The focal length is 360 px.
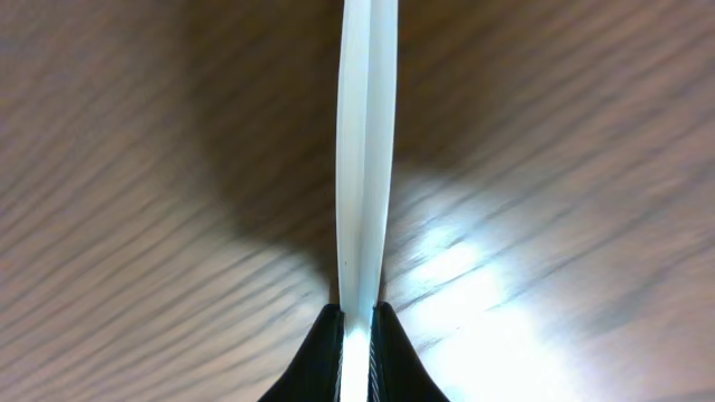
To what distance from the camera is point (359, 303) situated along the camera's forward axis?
0.095 m

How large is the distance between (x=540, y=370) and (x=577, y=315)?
0.022 metres

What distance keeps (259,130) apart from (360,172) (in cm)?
2.4

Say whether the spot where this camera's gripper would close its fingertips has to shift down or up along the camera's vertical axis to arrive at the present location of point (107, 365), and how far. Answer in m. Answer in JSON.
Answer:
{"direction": "down", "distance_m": 0.020}

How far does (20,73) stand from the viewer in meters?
0.078

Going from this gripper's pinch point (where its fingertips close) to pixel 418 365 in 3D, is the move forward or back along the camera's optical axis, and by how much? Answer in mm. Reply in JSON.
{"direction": "back", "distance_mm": 32}

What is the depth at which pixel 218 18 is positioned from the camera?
0.233 ft

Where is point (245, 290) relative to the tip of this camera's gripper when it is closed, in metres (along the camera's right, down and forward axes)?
(-0.030, -0.010, 0.005)

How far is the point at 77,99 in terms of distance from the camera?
8.0cm

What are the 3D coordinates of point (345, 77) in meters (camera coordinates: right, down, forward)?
(-0.002, -0.025, 0.073)

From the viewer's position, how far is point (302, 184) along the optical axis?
85 millimetres

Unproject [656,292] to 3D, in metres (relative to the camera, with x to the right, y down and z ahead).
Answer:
(0.077, 0.024, 0.092)

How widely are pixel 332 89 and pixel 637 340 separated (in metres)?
0.106

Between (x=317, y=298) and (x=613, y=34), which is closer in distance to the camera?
(x=613, y=34)

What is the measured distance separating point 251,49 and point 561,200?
75mm

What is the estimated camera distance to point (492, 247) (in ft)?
0.292

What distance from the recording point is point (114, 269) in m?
0.100

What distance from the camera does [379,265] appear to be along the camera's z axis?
3.63 inches

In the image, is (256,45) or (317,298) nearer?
(256,45)

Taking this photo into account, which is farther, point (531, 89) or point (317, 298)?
point (317, 298)

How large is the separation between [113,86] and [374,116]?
0.187ft

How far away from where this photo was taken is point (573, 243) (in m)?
0.087

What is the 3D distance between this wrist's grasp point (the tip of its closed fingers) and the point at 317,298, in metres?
0.013

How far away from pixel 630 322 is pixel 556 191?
47 mm

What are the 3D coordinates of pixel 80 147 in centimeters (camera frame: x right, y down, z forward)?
(-6.4, -1.2, 8.5)
